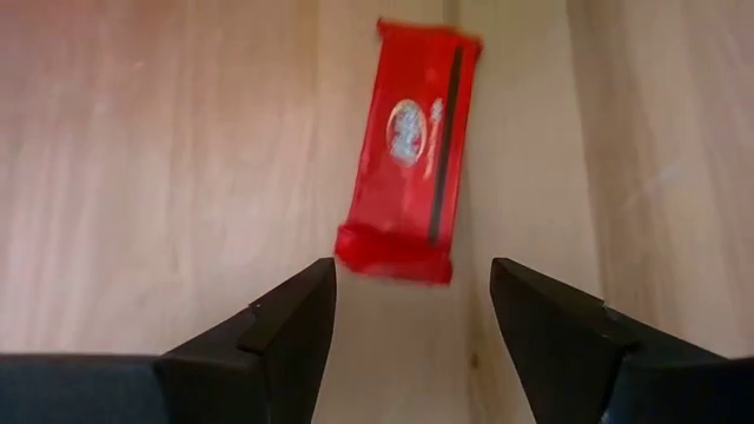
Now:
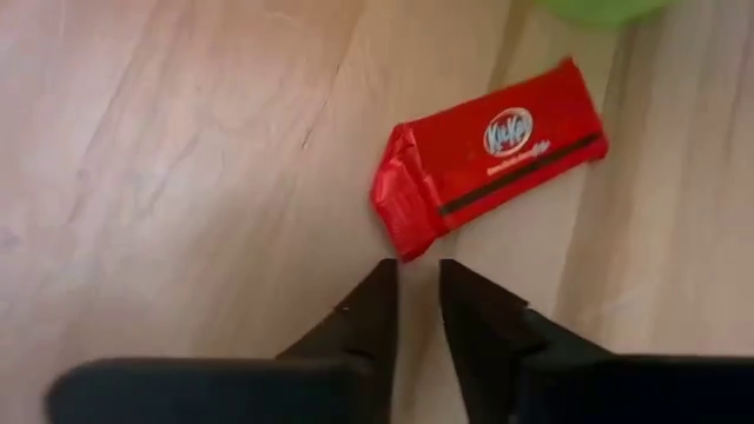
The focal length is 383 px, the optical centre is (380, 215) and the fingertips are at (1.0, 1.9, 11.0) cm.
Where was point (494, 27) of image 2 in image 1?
out of view
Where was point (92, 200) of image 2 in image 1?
[181, 252]
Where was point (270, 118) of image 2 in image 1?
[281, 144]
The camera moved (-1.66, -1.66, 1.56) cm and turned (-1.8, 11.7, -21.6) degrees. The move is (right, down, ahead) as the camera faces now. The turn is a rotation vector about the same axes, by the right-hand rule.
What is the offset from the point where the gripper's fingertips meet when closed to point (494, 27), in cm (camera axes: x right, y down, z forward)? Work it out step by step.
In image 1: out of view, so can't triangulate
Depth by eye ≈ 12.8 cm
Right of the camera = (x − centre x) × depth / focal length = (494 − 380) × 12.8 / 383 = 3.8 cm
Down from the camera = (y − centre y) × depth / focal length = (27 − 215) × 12.8 / 383 = -6.3 cm
Offset = (right, down, depth) − fingertips = (3.8, -6.3, 12.8) − (1.0, 1.9, 11.0) = (2.8, -8.2, 1.8) cm
Would the fingertips close on that exact spot? no
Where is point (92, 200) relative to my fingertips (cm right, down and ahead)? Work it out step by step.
In image 1: (181, 252)
Lens distortion: small
Without the rotation = (181, 252) rotated by (1.8, -11.7, 21.6) degrees = (73, 142)
Parallax in y = 142 − 200 = -58 px
Pixels from centre = 142 − 215 = -73 px
Depth = (focal length × move down − pixels from centre × move ahead) / parallax = (383 × (-1.66) − (-73) × 1.56) / (-58) = (-635.78 − (-113.88)) / (-58) = -521.9 / (-58) = 9.0 cm
Right of the camera = (x − centre x) × depth / focal length = (92 − 380) × 9.0 / 383 = -6.8 cm
Down from the camera = (y − centre y) × depth / focal length = (200 − 215) × 9.0 / 383 = -0.4 cm
Offset = (right, down, depth) − fingertips = (-6.8, -0.4, 9.0) − (1.0, 1.9, 11.0) = (-7.8, -2.3, -2.0) cm
Would the fingertips close on that exact spot? no
